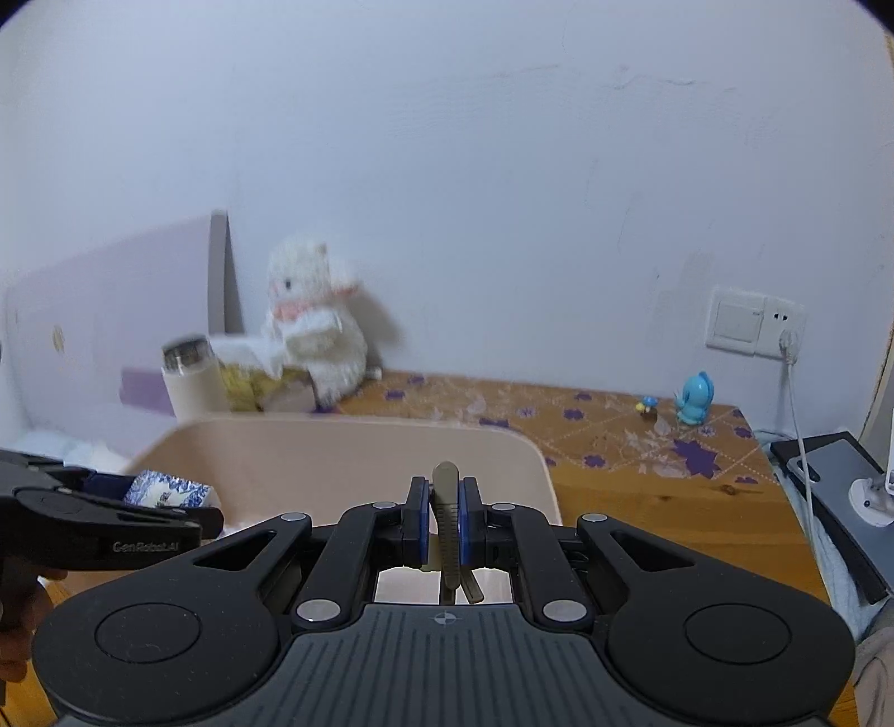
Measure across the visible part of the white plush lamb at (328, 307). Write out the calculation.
Actual span: about 12.2 cm
Opposite edges: (282, 342), (356, 288)
Span in pixels = sqrt((356 - 282)^2 + (342 - 288)^2) = 92 px
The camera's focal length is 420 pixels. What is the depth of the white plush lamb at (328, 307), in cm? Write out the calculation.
Distance = focal length * actual span / span in pixels = 420 * 12.2 / 92 = 55.7 cm
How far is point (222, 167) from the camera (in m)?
0.582
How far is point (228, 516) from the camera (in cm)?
34.2
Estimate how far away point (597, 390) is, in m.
0.598
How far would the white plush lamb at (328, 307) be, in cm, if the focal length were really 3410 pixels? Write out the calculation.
Distance = focal length * actual span / span in pixels = 3410 * 12.2 / 92 = 452.2 cm
